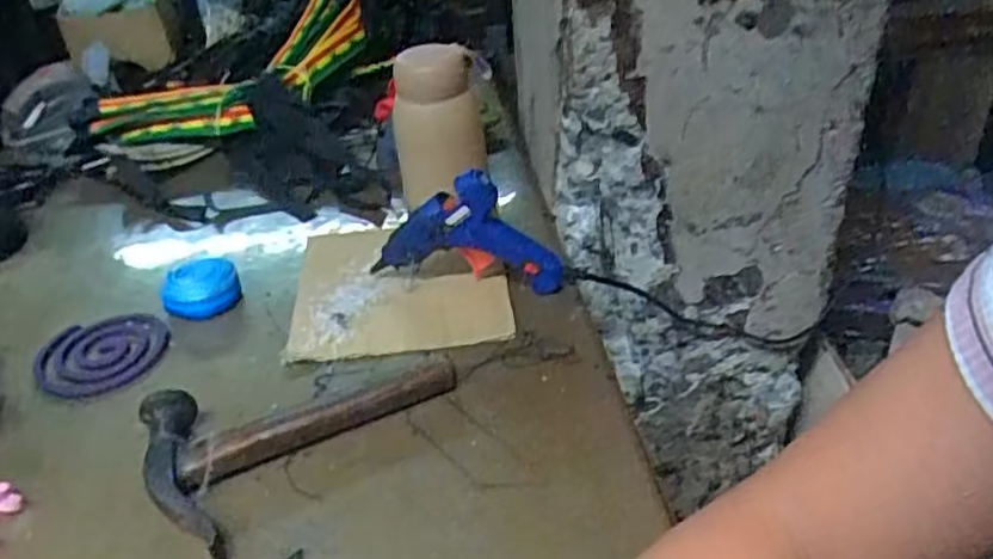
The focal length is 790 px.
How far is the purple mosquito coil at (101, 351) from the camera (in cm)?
56.7
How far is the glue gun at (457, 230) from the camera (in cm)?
55.8
